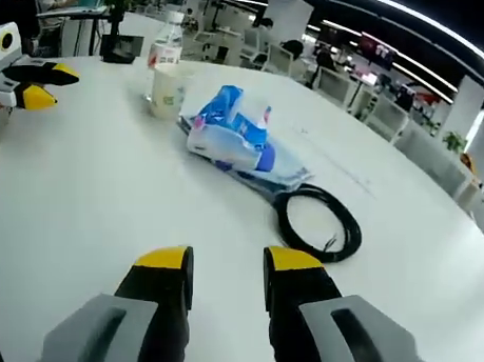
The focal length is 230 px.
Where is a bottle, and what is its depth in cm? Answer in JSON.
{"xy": [167, 47], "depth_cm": 37.1}
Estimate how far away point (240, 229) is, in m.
0.235
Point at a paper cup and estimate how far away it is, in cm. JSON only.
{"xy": [172, 77], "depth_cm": 33.5}
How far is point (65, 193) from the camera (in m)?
0.196
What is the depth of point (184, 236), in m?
0.207
